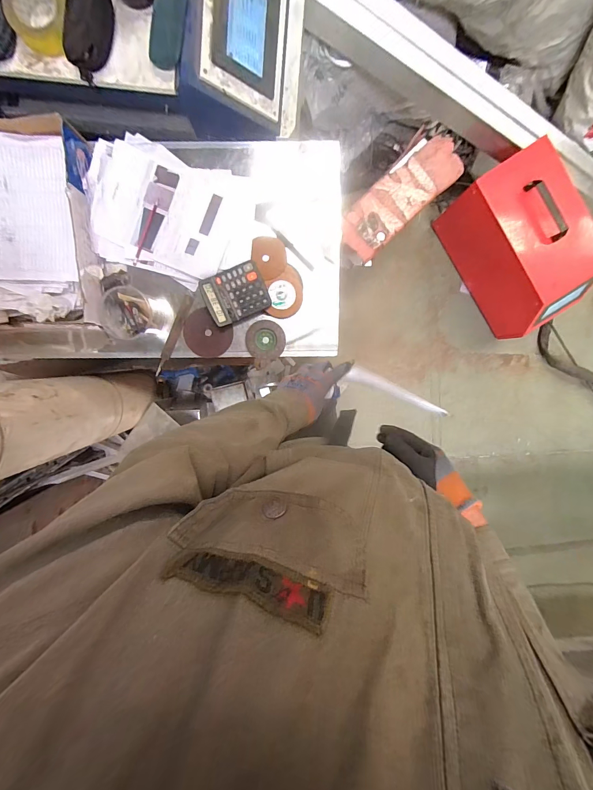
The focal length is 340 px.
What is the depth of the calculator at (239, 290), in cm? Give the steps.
Edge pixels: (206, 308), (264, 283)
Actual size across the view: about 15.1 cm
Size in pixels = sqrt((264 - 206)^2 + (308 - 283)^2) = 63 px
Depth = focal length * actual size / size in pixels = 340 * 15.1 / 63 = 81.5 cm
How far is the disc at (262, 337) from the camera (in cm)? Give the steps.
Edge pixels: (244, 340), (285, 340)
Actual size across the view: about 10.1 cm
Size in pixels = 285 - 244 = 41 px
Depth = focal length * actual size / size in pixels = 340 * 10.1 / 41 = 83.8 cm
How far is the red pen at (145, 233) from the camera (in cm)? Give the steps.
Edge pixels: (154, 204), (134, 264)
Actual size across the view: about 14.8 cm
Size in pixels = sqrt((154 - 134)^2 + (264 - 204)^2) = 63 px
Depth = focal length * actual size / size in pixels = 340 * 14.8 / 63 = 79.9 cm
